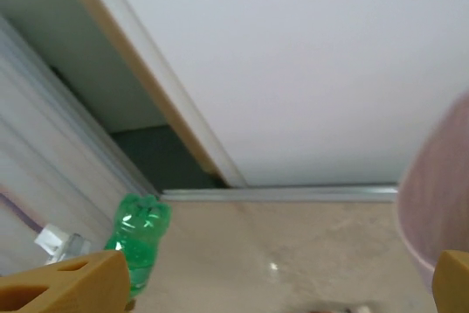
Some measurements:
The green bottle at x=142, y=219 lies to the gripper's left.
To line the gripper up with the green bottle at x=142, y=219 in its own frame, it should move 6.2 inches to the left and 7.1 inches down.
